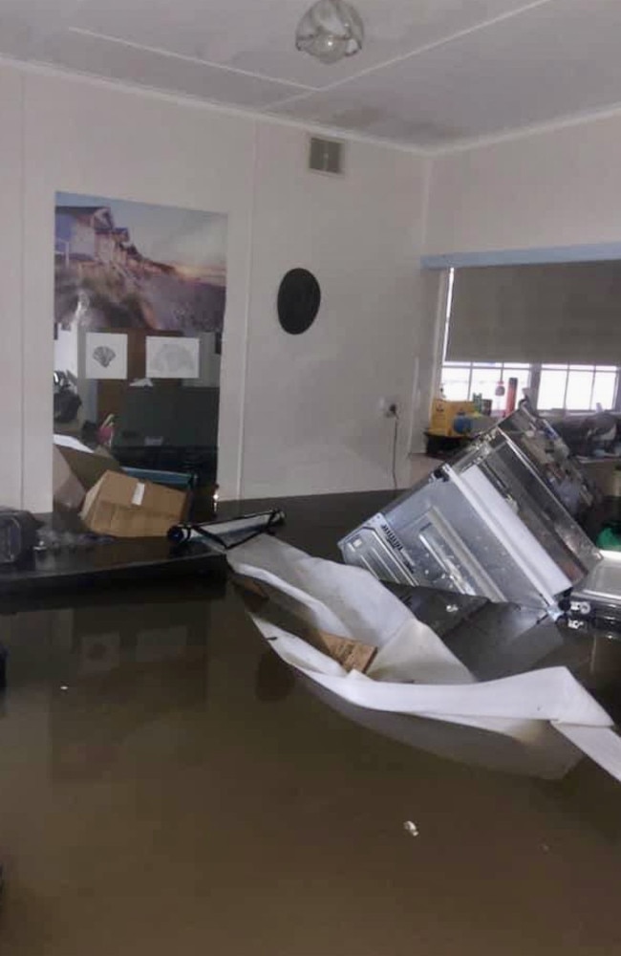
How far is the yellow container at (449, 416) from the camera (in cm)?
390.8
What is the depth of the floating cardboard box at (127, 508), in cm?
249.6
